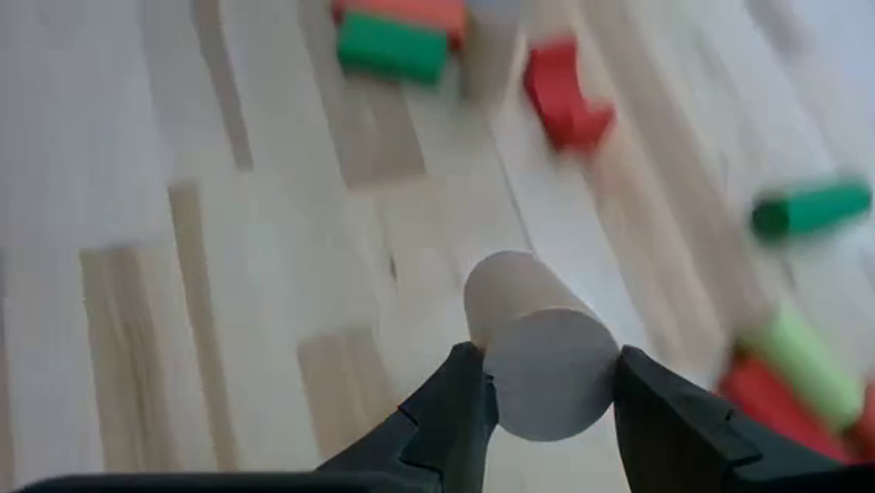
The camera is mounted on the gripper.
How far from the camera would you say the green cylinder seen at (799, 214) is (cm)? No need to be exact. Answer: 28 centimeters.
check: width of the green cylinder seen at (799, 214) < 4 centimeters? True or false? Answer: True.
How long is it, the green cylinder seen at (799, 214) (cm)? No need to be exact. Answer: 7 centimeters.
